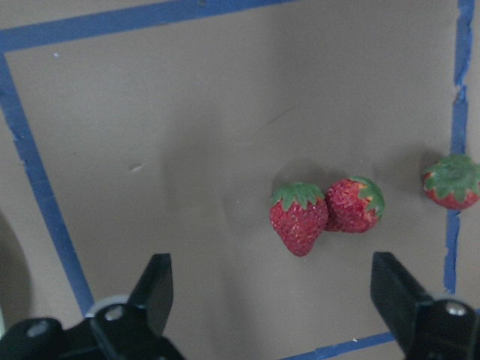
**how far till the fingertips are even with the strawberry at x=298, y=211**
Around 2.6 centimetres.

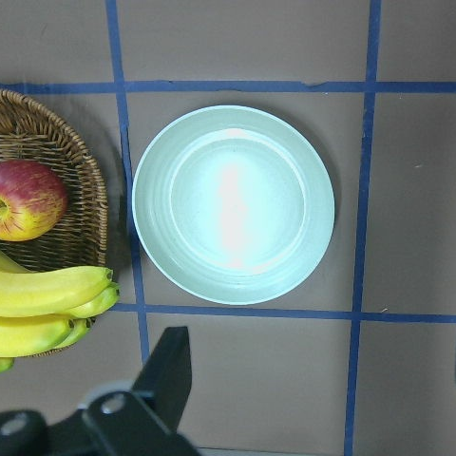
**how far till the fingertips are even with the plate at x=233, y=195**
Around 29.2 centimetres.

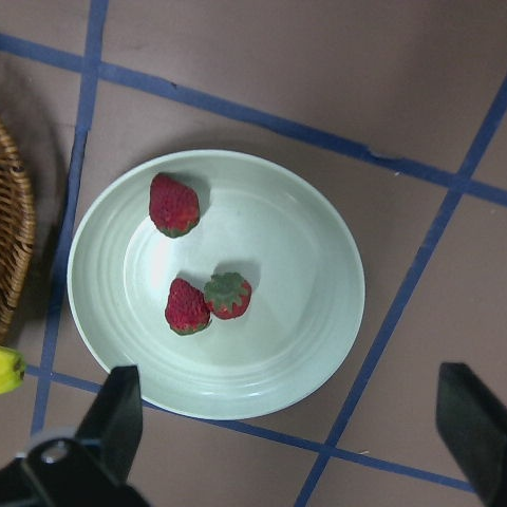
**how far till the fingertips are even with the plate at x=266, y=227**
Around 17.3 centimetres.

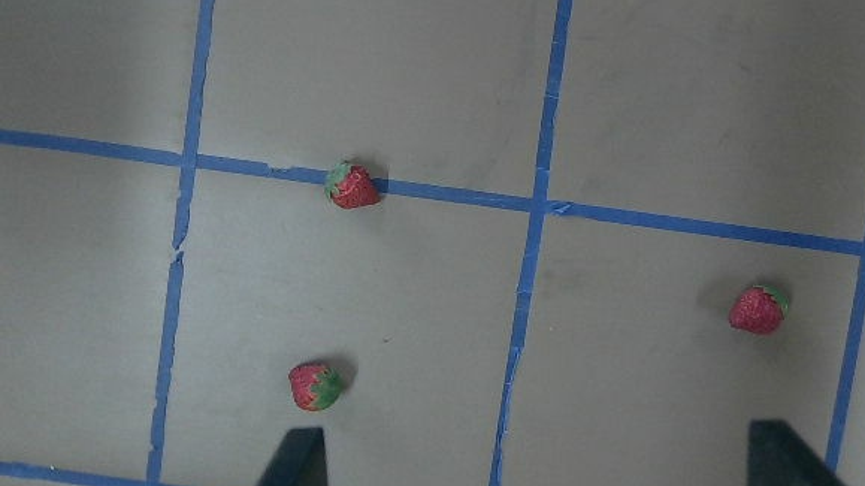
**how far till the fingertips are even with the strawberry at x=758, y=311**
Around 30.3 centimetres.

